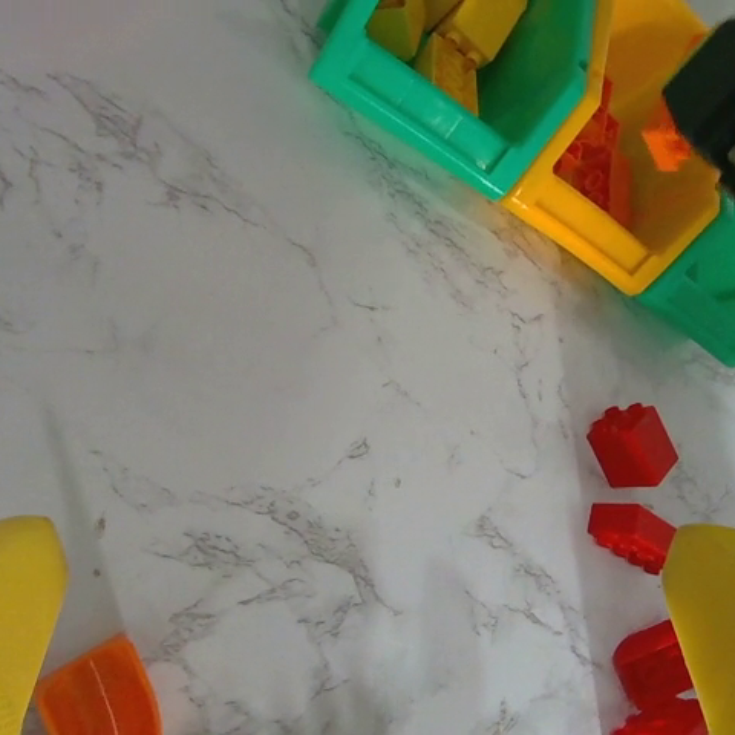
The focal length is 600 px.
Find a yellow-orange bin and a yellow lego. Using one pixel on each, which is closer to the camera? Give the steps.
Yellow-orange bin: at (643, 42), depth ≈ 39.7 cm
Yellow lego: at (440, 62), depth ≈ 32.2 cm
Compare the depths: 32.2 < 39.7
Answer: yellow lego
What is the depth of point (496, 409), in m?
0.336
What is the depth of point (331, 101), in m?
0.312
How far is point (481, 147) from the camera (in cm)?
30.6
